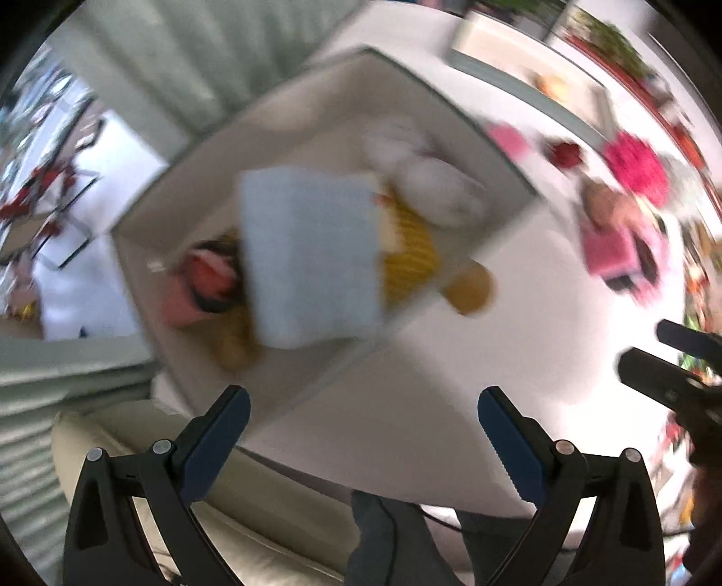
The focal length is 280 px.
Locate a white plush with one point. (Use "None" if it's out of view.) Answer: (429, 180)
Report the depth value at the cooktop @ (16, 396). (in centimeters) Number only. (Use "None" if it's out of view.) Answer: None
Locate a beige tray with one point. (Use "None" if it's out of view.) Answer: (181, 189)
